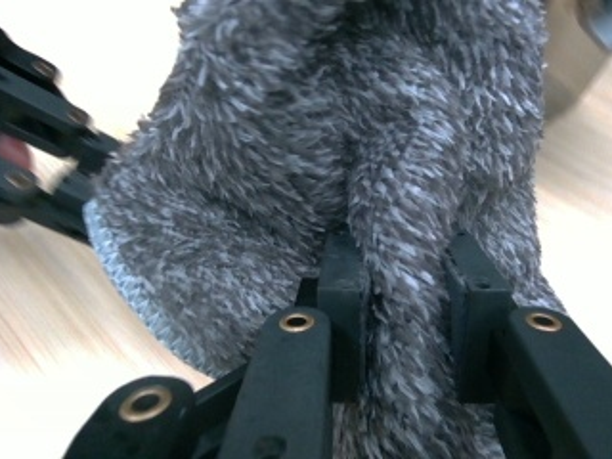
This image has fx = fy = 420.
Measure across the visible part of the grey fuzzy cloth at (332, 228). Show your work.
Real size ~ 11.1 cm
Opposite edges: (90, 228), (534, 228)
Size in pixels = 534 - 90 = 444 px
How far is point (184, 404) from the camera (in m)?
0.057
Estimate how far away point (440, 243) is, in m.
0.086
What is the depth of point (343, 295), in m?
0.075
